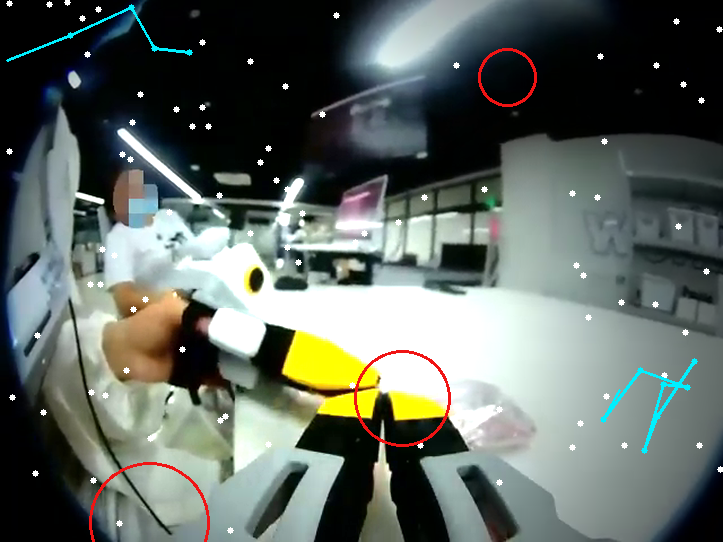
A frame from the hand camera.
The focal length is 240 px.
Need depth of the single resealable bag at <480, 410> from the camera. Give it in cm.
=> 13.2
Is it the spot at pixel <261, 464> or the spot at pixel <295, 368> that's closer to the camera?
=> spot at pixel <261, 464>
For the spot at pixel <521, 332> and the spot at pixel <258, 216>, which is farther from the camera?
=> spot at pixel <258, 216>
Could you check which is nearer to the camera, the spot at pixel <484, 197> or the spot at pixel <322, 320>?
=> spot at pixel <322, 320>
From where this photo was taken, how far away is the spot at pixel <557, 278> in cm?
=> 214.1
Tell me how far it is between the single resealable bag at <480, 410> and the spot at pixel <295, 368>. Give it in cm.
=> 12.0
